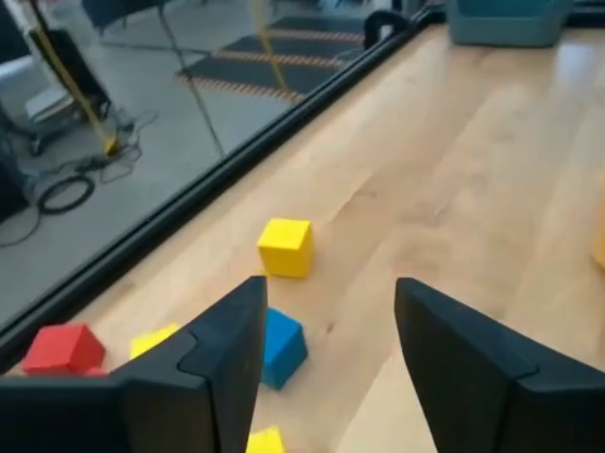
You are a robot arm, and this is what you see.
Prompt: Which of these two is further from the camera: the yellow cube located at 286,238, the block located at 66,352?
Response: The yellow cube.

Prompt: How wide is the yellow cube located at 286,238, so I know how far to open the claw in centimeters? No need to be exact.
Response: About 4 centimeters.

Prompt: What's the spatial distance between the block located at 66,352 and the yellow cube located at 286,238 in centimeters? No need to be exact.
Response: About 15 centimeters.

